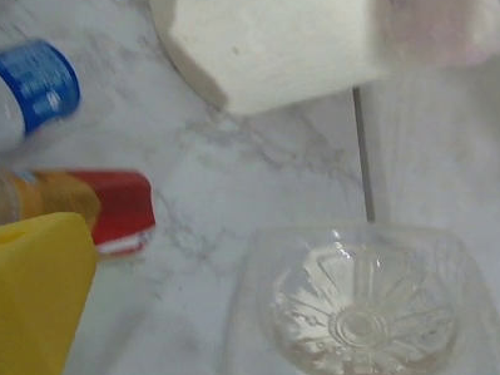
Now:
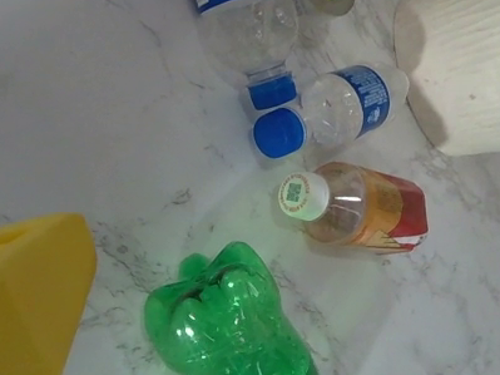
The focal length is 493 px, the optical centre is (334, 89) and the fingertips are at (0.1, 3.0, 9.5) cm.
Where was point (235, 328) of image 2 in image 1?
out of view
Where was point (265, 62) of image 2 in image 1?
out of view
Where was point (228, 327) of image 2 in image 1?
out of view
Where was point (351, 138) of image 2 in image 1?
[2, 140]
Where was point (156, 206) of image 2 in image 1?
out of view
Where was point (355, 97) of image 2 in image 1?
out of view
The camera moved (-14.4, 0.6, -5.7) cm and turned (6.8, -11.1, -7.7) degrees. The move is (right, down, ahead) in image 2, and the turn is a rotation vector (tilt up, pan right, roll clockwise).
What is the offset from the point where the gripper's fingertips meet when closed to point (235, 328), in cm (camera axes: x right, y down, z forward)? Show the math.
Match in image 1: out of view, so can't triangulate
Depth by eye ≈ 22.1 cm
Right of the camera = (x - centre x) * depth / focal length = (235 - 334) * 22.1 / 493 = -4.4 cm
Down from the camera = (y - centre y) * depth / focal length = (328 - 89) * 22.1 / 493 = 10.7 cm
From the fingertips = (right, down, depth) - fingertips = (-4.4, 10.7, 22.1) - (0.1, 3.0, 9.5) = (-4.5, 7.7, 12.6) cm
Between the fingers? no
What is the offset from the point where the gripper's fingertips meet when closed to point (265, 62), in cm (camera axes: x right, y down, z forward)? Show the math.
Match in image 1: out of view, so can't triangulate
Depth by eye ≈ 31.1 cm
Right of the camera = (x - centre x) * depth / focal length = (265 - 334) * 31.1 / 493 = -4.4 cm
Down from the camera = (y - centre y) * depth / focal length = (62 - 89) * 31.1 / 493 = -1.7 cm
From the fingertips = (right, down, depth) - fingertips = (-4.4, -1.7, 31.1) - (0.1, 3.0, 9.5) = (-4.5, -4.7, 21.6) cm
Between the fingers? no
